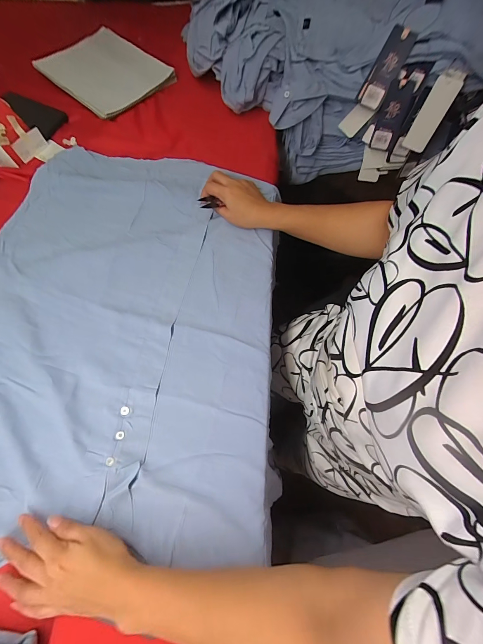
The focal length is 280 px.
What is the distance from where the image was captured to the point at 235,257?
1.631 feet

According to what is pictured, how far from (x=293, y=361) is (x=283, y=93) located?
0.540 meters

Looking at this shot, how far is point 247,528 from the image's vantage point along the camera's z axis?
1.146 ft

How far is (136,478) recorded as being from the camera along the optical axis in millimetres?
361

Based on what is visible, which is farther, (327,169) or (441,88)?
(327,169)

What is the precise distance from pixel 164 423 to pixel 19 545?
201 mm

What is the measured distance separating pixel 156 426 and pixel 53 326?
9.04 inches

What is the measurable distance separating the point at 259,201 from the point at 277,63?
0.307 metres

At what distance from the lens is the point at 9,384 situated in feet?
1.321

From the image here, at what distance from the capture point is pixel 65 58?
66.4 centimetres

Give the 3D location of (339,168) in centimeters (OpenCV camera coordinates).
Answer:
(24.1, -37.5, 68.8)

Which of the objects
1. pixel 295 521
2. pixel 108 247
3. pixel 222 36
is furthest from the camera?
pixel 295 521

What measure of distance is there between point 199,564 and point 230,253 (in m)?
0.442

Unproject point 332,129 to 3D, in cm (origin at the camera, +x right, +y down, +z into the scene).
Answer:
(20.5, -43.2, 63.3)

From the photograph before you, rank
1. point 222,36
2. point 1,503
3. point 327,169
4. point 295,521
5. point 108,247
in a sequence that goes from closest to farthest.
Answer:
1. point 1,503
2. point 108,247
3. point 222,36
4. point 327,169
5. point 295,521

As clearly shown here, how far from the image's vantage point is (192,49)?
1.913ft

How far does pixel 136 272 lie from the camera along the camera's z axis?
474 mm

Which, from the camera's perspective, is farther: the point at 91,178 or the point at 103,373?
the point at 91,178

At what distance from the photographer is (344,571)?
0.856 feet

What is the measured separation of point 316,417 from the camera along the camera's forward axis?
503 millimetres

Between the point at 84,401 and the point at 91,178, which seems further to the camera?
the point at 91,178

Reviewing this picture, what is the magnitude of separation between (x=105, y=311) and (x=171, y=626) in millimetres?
384

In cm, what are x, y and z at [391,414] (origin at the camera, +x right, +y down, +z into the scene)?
(12.8, 7.8, 23.9)
